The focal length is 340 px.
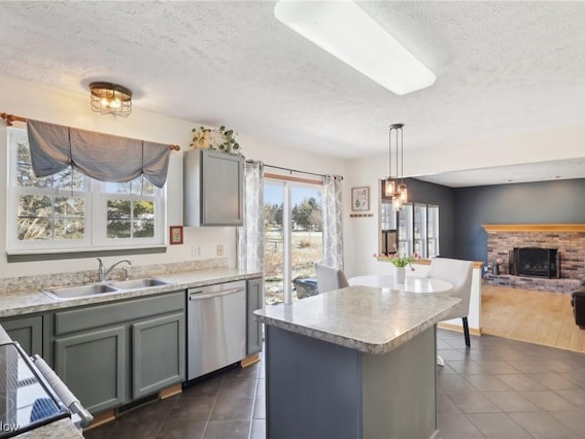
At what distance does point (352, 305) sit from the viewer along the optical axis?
6.15 feet

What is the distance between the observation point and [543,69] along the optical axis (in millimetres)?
2298

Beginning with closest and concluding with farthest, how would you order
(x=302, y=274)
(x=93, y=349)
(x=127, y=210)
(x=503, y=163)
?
(x=93, y=349)
(x=127, y=210)
(x=503, y=163)
(x=302, y=274)

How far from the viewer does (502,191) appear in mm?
7877

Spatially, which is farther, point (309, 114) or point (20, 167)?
point (309, 114)

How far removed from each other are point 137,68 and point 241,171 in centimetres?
147

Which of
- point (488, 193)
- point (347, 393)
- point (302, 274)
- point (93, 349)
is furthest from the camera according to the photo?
point (488, 193)

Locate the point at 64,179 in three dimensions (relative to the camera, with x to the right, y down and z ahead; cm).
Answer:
(-180, -31, 270)

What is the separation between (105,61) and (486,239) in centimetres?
839

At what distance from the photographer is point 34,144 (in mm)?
2399

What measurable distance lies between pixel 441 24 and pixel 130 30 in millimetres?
1638

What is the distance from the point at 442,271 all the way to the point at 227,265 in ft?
7.83

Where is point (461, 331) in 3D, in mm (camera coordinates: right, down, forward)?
(2060, 1359, 4174)

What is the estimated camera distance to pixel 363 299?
2.02m

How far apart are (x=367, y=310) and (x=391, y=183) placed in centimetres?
179

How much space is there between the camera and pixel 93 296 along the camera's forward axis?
2.23 meters

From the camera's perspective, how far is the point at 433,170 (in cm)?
455

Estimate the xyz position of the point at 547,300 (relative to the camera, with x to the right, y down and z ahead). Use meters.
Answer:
(4.59, 1.46, 6.19)

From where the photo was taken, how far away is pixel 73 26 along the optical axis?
1.79 metres

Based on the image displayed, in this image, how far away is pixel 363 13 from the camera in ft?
5.18

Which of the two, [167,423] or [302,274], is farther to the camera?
[302,274]

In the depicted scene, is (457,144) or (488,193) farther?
(488,193)

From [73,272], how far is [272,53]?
218 cm
